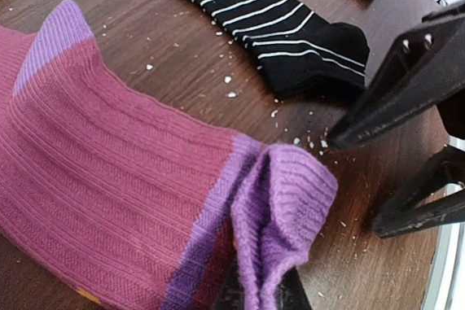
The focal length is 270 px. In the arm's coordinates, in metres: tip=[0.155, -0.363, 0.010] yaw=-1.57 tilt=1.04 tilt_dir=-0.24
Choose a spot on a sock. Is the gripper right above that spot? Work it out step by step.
Sock: pixel (122, 192)
Spot straight below the gripper: (261, 262)
Gap right in the image ≈ -0.053 m
Gap up in the image ≈ 0.021 m
Image right, in the arm's axes = (cos(yaw), sin(yaw)) = (cos(-1.57), sin(-1.57)) = (0.001, -1.000)
Image up, in the arm's axes = (-sin(yaw), cos(yaw)) = (1.000, 0.001)
Move = gap right × image right + gap up × image up = -0.053 × (0.001, -1.000) + 0.021 × (1.000, 0.001) = (0.021, 0.053) m
New position = tip + move = (0.155, -0.363) + (0.021, 0.053) = (0.176, -0.310) m
Distance to move = √(0.021² + 0.053²) = 0.057 m
Lined up (within 0.02 m)? 0.057 ≥ 0.02, so no
